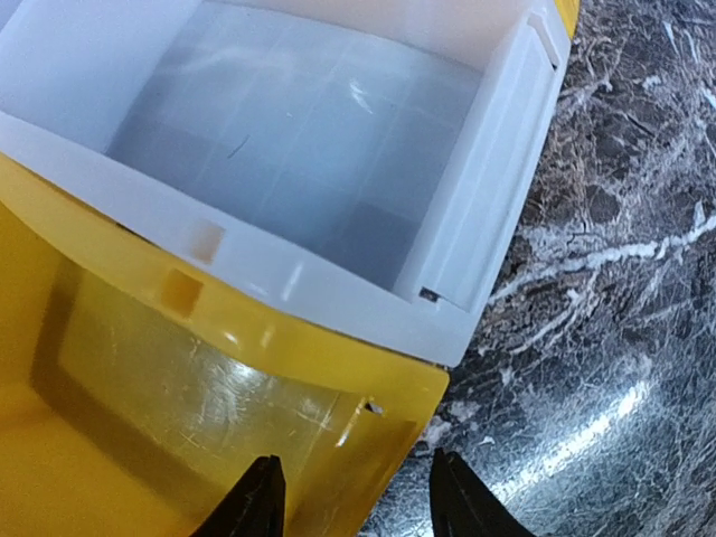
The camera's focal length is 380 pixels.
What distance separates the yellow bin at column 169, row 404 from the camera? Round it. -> Around 14 cm.
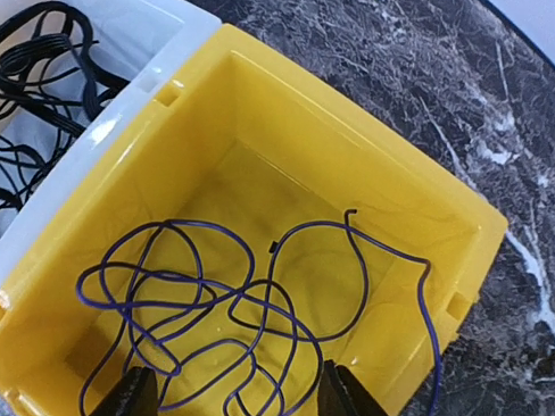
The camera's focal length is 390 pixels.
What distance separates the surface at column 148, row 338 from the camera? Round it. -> Around 16 cm.
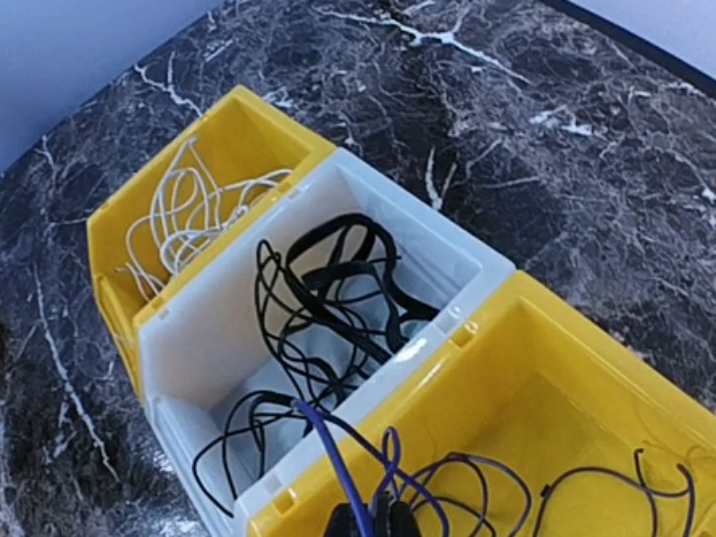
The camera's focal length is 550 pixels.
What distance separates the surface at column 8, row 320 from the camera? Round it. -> Around 46 cm.
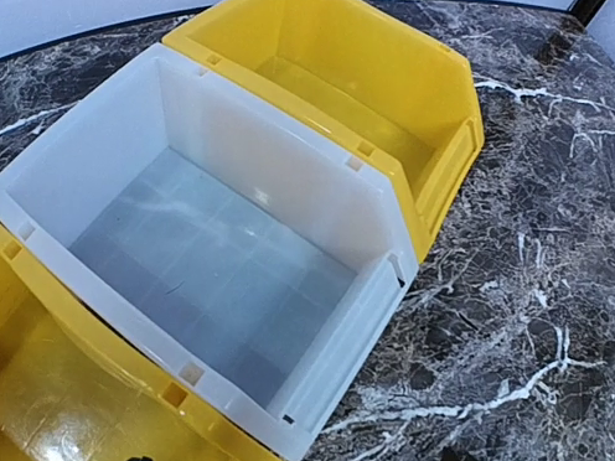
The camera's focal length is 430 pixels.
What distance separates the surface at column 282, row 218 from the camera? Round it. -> Around 25 cm.
